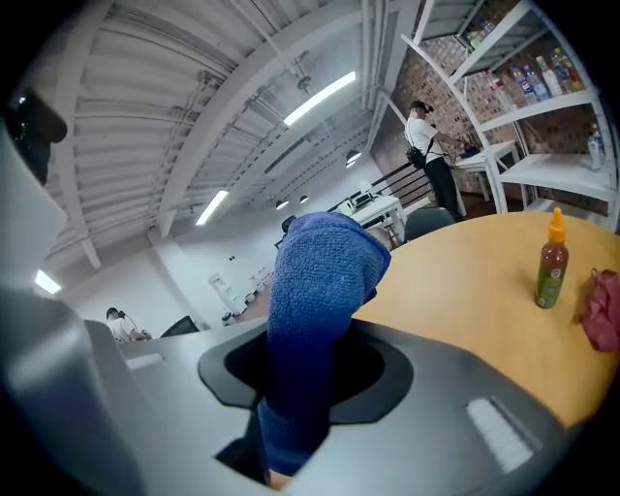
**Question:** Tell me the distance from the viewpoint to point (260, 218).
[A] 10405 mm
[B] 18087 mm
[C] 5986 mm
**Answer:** C

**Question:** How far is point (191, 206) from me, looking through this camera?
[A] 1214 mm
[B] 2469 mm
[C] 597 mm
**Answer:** B

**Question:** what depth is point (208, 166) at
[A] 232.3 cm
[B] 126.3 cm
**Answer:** A

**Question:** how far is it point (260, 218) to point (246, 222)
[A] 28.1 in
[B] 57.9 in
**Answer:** A

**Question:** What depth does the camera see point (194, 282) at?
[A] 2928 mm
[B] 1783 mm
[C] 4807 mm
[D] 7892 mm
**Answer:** A

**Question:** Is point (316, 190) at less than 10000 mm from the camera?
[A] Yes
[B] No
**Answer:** A

